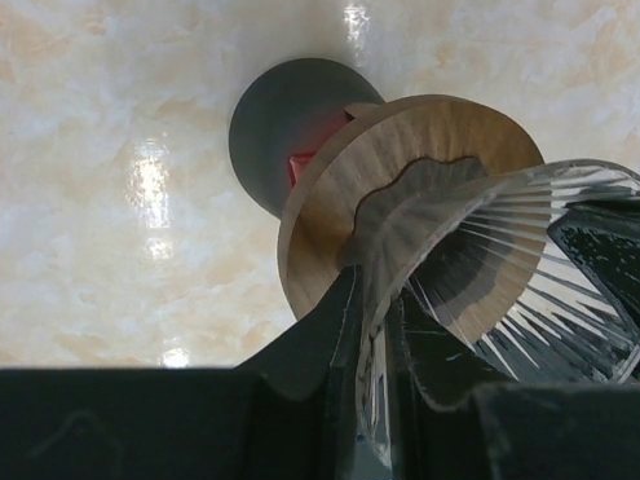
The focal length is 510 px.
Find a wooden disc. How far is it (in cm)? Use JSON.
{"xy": [371, 149], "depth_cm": 14.7}
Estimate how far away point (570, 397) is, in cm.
3.3
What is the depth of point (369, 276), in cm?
13.6
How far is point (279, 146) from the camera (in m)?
0.243
